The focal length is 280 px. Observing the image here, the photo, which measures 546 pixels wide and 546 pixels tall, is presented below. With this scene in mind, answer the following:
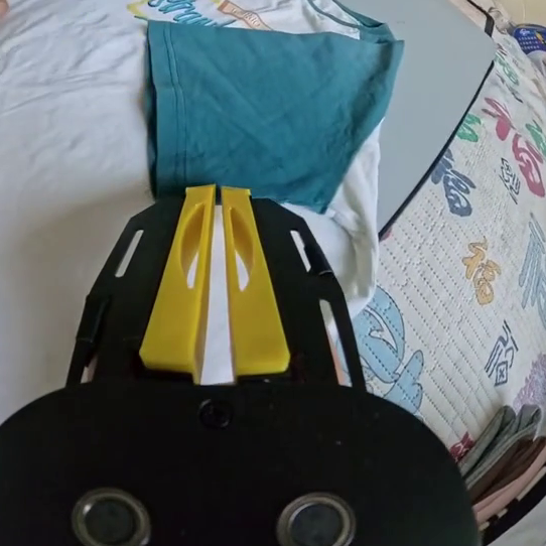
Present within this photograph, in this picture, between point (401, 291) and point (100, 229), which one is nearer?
point (100, 229)

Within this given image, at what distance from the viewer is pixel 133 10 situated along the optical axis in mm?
299

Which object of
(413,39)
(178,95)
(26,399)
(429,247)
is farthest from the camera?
(413,39)

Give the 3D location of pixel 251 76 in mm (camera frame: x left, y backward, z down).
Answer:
(21, -329, -269)

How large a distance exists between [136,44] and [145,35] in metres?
0.028

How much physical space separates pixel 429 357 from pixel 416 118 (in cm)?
39.5

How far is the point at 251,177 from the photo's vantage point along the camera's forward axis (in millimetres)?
300

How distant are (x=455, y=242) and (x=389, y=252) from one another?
0.151 meters

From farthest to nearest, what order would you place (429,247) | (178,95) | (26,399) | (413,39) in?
(413,39), (429,247), (178,95), (26,399)

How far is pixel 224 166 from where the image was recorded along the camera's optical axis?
0.292 meters

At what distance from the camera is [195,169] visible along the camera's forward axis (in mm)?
280

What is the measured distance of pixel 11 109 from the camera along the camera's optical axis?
217mm

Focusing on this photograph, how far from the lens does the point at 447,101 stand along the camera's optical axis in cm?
50.7

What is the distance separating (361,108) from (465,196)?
0.862 ft

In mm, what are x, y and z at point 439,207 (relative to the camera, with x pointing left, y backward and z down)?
(-276, -423, -91)

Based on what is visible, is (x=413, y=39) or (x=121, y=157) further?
(x=413, y=39)

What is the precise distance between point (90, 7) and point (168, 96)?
0.980ft

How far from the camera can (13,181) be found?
0.215 meters

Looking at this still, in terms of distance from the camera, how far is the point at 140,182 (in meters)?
0.265

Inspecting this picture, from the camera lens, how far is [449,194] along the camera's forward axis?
1.439 feet

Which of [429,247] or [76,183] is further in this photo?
[429,247]

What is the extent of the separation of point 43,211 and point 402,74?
67.2 centimetres

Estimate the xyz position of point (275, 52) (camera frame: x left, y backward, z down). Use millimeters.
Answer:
(-18, -353, -334)
